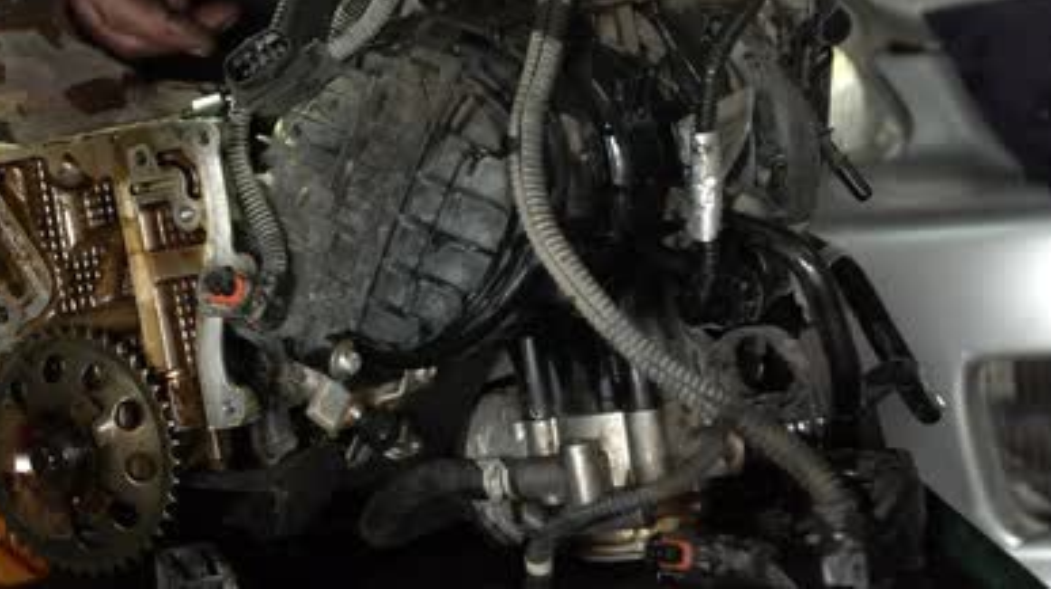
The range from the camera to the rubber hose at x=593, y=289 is 1.2 m.
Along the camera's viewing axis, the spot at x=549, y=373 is 1.3 m out.
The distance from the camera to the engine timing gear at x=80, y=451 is 1.3 m.
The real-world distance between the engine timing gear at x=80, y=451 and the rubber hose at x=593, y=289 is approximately 0.3 m.
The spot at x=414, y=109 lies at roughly 1.2 m from the camera.
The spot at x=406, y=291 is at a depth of 1.2 m.
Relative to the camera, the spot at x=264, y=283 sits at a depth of 1.2 m.
